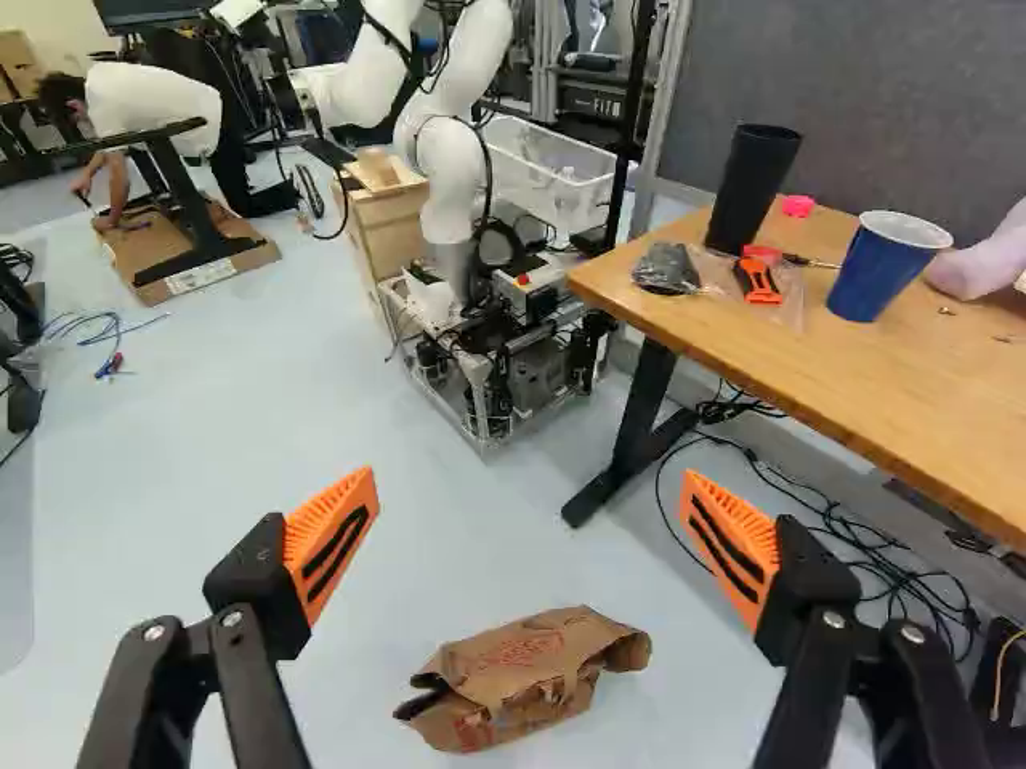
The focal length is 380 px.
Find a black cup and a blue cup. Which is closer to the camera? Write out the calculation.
Black cup: at (763, 151), depth ≈ 48.6 cm
Blue cup: at (895, 244), depth ≈ 40.8 cm
Comparison: 40.8 < 48.6
Answer: blue cup
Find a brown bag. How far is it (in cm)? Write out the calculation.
Location: (507, 681)
Opposite edges: (398, 717), (649, 637)
Size in pixels = √((649 − 398)² + (717 − 637)²) = 263 px
Physical size ≈ 37.4 cm
Distance = focal length × physical size ÷ size in pixels = 380 × 37.4 ÷ 263 = 54.0 cm
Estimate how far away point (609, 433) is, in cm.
123.5
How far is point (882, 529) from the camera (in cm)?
99.9
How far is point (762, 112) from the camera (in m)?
0.793
